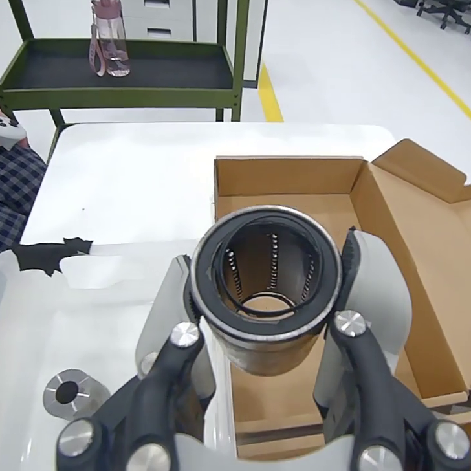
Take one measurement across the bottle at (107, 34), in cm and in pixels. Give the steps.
True size: about 9.5 cm
Edge pixels: (91, 34), (125, 34)
Apparent size = 125 - 91 = 34 px
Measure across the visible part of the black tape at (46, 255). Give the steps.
True size: about 6.3 cm
Edge pixels: (18, 262), (88, 253)
Apparent size = sqrt((88 - 18)^2 + (262 - 253)^2) = 71 px
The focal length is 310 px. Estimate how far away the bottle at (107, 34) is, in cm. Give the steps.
Distance = focal length * true size / apparent size = 310 * 9.5 / 34 = 86.6 cm
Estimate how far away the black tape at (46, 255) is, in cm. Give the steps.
Distance = focal length * true size / apparent size = 310 * 6.3 / 71 = 27.5 cm
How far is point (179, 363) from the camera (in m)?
0.081
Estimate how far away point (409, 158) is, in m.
0.449
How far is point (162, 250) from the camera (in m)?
0.287
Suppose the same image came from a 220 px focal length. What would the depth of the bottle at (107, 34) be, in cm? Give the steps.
Distance = focal length * true size / apparent size = 220 * 9.5 / 34 = 61.5 cm
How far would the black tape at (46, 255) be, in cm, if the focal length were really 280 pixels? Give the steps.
Distance = focal length * true size / apparent size = 280 * 6.3 / 71 = 24.8 cm
